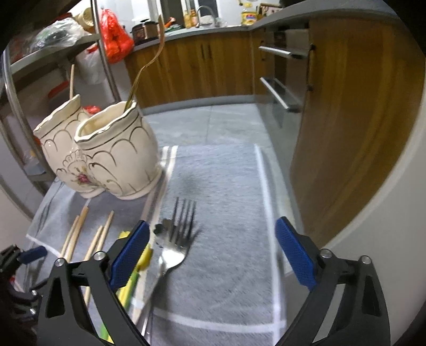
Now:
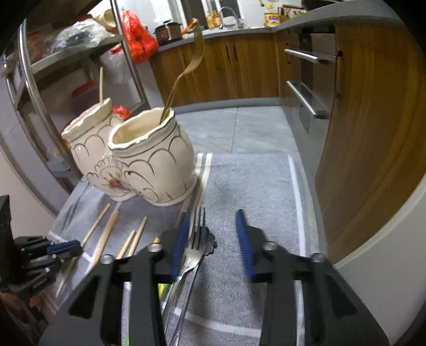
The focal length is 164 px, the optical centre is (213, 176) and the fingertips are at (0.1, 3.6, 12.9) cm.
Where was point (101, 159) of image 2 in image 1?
[69, 153]
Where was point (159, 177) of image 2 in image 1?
[121, 167]
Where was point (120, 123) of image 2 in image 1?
[87, 117]
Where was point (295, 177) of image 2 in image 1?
[262, 165]
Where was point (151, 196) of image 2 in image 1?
[116, 188]
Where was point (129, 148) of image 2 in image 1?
[91, 139]
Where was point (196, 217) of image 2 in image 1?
[160, 209]
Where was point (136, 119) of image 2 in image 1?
[103, 113]
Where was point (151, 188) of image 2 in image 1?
[114, 180]
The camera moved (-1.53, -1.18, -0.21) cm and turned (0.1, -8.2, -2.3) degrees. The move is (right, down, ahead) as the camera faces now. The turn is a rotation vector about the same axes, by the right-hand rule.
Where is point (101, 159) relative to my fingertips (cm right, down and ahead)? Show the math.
Same point in image 1: (69, 153)
Lens distortion: too large to triangulate
Estimated depth ~ 15.9 cm
Right of the camera ~ -13.0 cm
Down from the camera ~ -2.0 cm
From the fingertips = (right, down, depth) - fingertips = (-13.0, -2.0, 15.9) - (0.1, 3.6, 12.9) = (-13.1, -5.6, 3.0) cm
If I closed now, would that point be between the fingertips? no
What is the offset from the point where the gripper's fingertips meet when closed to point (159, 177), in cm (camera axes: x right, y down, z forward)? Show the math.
Same point in image 1: (121, 167)
Lens distortion: noticeable, but triangulation still works here
With the camera's turn undone = (121, 167) rotated by (-0.1, 8.2, 2.3) degrees = (150, 165)
Shift in y = 165 - 177 = -12 px
Pixels from centre = 165 - 176 = -11 px
Depth = (focal length * move down - pixels from centre * move ahead) / shift = (164 * (-1.18) - (-11) * (-0.21)) / (-12) = (-193.52 - 2.31) / (-12) = -195.83 / (-12) = 16.3 cm
Right of the camera = (x - centre x) * depth / focal length = (159 - 213) * 16.3 / 164 = -5.4 cm
Down from the camera = (y - centre y) * depth / focal length = (177 - 176) * 16.3 / 164 = 0.1 cm
From the fingertips = (right, down, depth) - fingertips = (-5.4, 0.1, 16.3) - (0.1, 3.6, 12.9) = (-5.5, -3.5, 3.4) cm
If I closed now, would that point be between the fingertips? no
